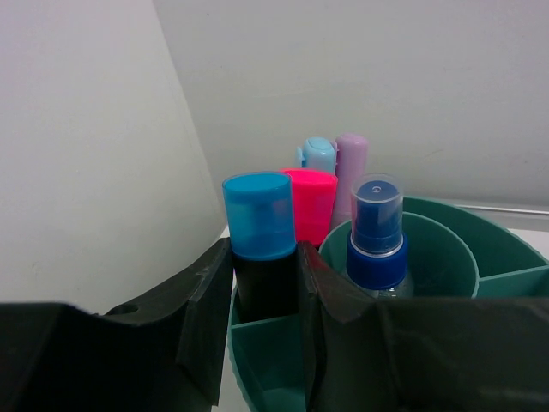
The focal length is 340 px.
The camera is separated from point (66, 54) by 27.6 cm.
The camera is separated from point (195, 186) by 45.2 cm.
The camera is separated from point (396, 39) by 30.1 cm.
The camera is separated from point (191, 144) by 43.7 cm.
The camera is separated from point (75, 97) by 28.6 cm.
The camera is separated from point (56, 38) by 26.8 cm.
